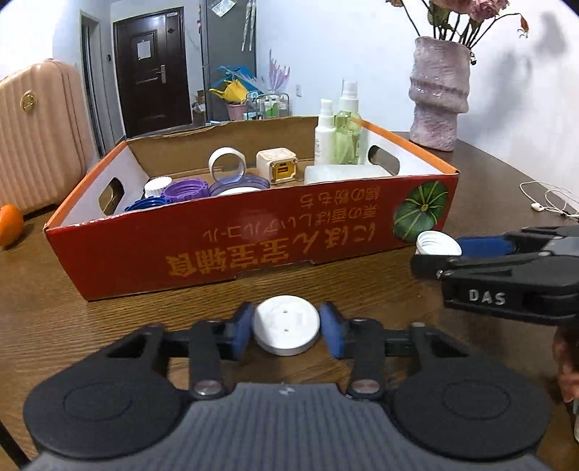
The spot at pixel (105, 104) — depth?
276.7cm

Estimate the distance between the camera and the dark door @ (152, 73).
324.4cm

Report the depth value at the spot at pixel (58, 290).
17.6cm

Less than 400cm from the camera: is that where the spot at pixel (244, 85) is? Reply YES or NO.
YES

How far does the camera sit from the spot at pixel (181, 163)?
33.9cm

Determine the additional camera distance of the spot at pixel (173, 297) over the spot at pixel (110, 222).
4.2cm

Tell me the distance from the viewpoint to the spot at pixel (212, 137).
33.2cm

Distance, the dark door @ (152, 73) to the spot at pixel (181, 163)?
435.6cm

